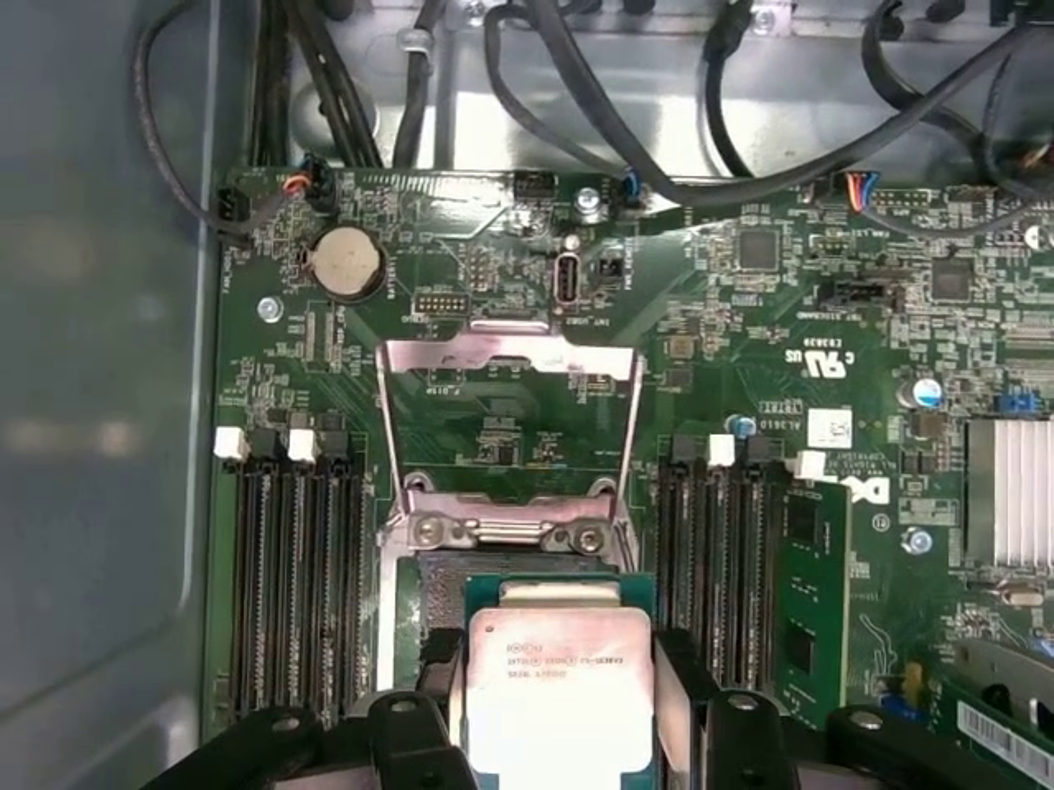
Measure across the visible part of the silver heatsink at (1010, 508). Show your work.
Physical size: about 4.2 cm
Opposite edges: (1010, 420), (1010, 566)
Size in pixels = 566 - 420 = 146 px
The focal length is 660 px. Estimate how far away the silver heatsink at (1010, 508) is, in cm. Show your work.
Distance from the camera = focal length * physical size / size in pixels = 660 * 4.2 / 146 = 19.0 cm
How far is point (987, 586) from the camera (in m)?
0.19
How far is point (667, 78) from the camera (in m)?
0.21
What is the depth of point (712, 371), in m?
0.20
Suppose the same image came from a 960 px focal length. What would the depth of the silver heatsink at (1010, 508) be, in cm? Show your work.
Distance from the camera = focal length * physical size / size in pixels = 960 * 4.2 / 146 = 27.6 cm
